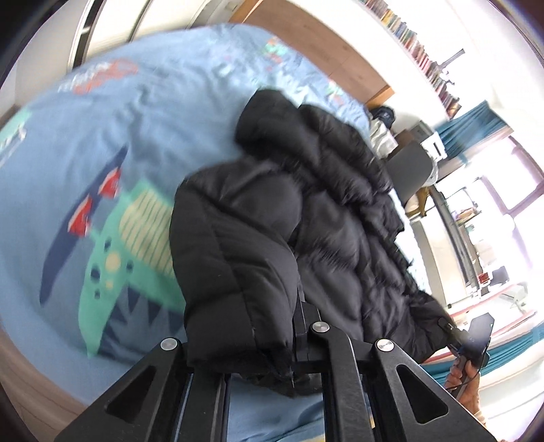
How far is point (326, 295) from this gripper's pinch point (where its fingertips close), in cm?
12.6

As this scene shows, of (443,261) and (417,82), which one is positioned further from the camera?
(443,261)

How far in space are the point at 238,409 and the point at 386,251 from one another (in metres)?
0.392

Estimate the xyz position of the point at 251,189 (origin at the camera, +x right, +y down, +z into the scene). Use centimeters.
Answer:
(-3.0, -5.2, 25.3)

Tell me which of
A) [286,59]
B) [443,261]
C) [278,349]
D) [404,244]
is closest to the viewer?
[278,349]

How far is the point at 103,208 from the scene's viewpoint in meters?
0.181

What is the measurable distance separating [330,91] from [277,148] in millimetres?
1296

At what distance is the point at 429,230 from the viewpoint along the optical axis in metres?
1.883

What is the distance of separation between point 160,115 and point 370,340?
0.487 m

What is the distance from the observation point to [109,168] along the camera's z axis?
8.03 inches

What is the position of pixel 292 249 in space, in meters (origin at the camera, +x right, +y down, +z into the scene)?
(0.019, 0.020, 0.246)

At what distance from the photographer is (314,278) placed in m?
0.236

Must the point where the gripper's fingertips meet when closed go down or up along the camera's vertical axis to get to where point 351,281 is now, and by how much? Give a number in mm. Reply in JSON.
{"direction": "down", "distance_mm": 34}

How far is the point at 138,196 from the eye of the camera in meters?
0.215

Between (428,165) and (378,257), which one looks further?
(428,165)

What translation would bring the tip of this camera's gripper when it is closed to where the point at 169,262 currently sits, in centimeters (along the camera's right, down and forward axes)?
(-11.4, -0.2, 7.3)

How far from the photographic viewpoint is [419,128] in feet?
5.346

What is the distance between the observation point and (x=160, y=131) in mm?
267

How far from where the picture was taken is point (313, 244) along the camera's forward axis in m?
0.261

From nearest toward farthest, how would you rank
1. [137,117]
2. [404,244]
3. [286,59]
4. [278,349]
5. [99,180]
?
[278,349] < [99,180] < [137,117] < [404,244] < [286,59]

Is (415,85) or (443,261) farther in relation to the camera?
(443,261)

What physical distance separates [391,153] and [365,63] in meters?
0.880

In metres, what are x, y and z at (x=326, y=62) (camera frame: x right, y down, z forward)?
(0.425, -1.432, 1.298)

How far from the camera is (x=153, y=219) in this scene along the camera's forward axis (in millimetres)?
214

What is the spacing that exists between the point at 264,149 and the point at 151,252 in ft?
0.785

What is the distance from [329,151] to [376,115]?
170.1 cm

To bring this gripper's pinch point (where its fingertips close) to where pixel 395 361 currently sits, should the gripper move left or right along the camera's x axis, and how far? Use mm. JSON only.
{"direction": "right", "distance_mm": 42}
